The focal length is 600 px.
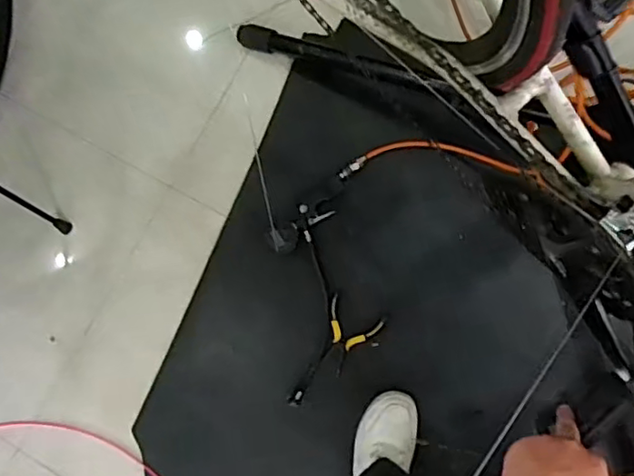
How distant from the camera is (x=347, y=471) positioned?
3.846 feet

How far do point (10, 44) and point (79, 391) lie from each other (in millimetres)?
766

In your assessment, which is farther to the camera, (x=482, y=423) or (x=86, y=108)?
(x=86, y=108)

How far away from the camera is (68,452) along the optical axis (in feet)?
4.142

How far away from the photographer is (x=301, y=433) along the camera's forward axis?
122.0 cm

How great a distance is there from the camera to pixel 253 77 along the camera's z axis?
126.3cm

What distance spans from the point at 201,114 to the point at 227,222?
0.259 m

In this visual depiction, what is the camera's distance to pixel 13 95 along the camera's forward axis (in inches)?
51.95

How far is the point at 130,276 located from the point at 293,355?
39.1cm

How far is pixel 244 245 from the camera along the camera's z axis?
1282 millimetres

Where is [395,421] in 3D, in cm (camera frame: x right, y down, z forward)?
(14.5, 33.7, 109.8)

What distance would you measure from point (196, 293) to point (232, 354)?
151 millimetres

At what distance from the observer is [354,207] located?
1197 millimetres

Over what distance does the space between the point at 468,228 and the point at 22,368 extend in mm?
956

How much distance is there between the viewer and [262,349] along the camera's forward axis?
4.170 feet

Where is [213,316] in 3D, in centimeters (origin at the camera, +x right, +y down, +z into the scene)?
(-22.1, 16.9, 128.2)

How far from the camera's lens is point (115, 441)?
118.7cm

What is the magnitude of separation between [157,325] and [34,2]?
73.5cm

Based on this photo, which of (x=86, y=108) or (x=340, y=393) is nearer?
(x=340, y=393)

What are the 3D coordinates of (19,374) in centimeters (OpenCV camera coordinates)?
(-61.4, 28.2, 123.2)

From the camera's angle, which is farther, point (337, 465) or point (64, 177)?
point (64, 177)
